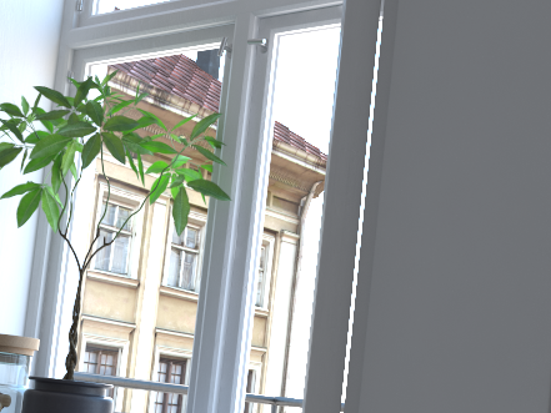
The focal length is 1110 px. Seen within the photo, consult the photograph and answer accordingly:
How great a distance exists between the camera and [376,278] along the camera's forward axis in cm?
116

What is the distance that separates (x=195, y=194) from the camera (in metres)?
2.77

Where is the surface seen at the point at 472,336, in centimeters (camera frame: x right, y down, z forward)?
(19, 13, 108)

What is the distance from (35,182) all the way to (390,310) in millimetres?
1995

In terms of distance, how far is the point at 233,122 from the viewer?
9.27 ft

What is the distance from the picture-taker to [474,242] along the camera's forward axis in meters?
1.11

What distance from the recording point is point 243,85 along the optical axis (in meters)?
2.83

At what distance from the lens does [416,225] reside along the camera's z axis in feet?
3.77

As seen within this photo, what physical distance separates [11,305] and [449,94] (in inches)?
85.6

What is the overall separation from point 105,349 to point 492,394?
2.06m

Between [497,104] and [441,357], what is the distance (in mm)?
256

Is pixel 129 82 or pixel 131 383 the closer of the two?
pixel 131 383

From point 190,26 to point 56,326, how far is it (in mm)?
915

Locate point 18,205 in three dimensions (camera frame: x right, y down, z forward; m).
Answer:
(-0.69, 0.00, 2.93)

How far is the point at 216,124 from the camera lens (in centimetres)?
293

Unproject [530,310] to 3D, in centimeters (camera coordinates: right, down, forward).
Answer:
(24, 10, 106)

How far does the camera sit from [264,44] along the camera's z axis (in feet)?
9.32

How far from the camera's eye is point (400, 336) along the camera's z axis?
1.13 meters

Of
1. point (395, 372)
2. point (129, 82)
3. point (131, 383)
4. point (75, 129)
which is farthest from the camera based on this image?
point (129, 82)

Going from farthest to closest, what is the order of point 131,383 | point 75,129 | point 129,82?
1. point 129,82
2. point 131,383
3. point 75,129

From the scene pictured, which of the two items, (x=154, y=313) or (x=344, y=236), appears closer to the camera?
(x=344, y=236)

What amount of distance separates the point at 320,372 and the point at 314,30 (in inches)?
69.2

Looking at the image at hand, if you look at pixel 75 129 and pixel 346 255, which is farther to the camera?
pixel 75 129
